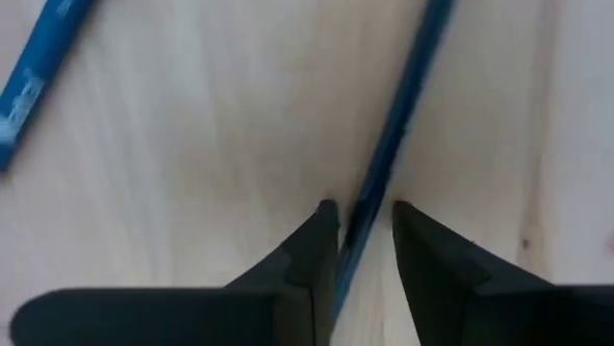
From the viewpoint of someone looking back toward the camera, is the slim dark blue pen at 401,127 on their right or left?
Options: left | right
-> left
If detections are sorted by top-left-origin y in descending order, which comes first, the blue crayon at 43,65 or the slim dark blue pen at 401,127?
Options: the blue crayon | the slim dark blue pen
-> the slim dark blue pen
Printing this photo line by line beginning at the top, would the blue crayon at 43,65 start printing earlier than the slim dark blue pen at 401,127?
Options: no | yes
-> yes
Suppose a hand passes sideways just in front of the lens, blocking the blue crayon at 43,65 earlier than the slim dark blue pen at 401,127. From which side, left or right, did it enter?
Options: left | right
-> left
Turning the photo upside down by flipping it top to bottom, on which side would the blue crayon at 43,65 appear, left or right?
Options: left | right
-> left
